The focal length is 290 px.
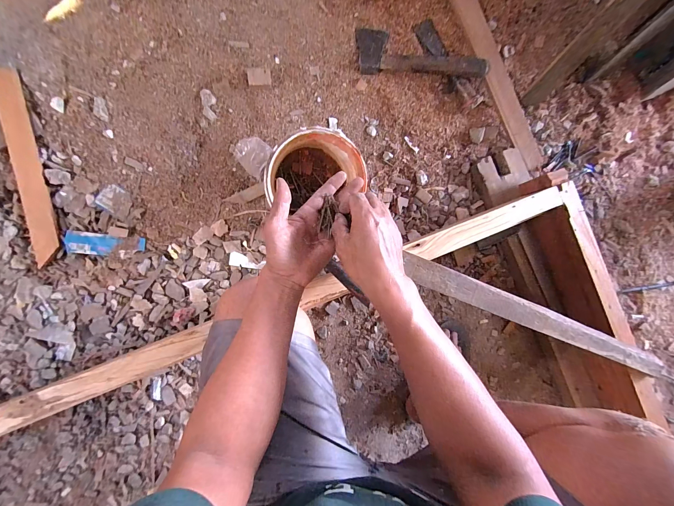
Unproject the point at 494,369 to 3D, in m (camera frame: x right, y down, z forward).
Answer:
(0.430, 0.317, 0.777)

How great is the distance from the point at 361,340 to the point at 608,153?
858 mm

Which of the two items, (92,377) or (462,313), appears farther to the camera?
(462,313)

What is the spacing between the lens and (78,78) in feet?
2.014

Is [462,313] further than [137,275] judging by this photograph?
Yes

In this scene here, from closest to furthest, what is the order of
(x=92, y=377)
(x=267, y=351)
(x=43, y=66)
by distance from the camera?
(x=267, y=351) < (x=92, y=377) < (x=43, y=66)

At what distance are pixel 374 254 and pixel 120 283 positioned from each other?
62.8cm

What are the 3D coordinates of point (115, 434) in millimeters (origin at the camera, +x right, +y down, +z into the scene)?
(-506, 415, 653)

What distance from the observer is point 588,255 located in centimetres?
64.2

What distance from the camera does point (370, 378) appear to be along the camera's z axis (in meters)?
0.729

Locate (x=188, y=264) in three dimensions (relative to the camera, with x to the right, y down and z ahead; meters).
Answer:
(-0.350, 0.028, 0.671)

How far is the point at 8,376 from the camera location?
2.087 ft

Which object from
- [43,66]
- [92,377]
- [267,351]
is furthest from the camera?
[43,66]

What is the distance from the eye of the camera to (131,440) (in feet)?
2.169

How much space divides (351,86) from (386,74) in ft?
0.309

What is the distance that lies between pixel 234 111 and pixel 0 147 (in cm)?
49.7

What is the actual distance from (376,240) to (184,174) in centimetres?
54.8

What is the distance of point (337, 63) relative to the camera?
0.686 metres

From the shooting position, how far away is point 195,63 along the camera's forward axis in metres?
0.638

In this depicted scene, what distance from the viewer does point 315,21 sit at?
2.202 feet

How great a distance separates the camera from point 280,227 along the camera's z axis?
36.3 centimetres

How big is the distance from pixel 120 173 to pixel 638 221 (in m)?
1.371

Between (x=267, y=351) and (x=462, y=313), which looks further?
(x=462, y=313)
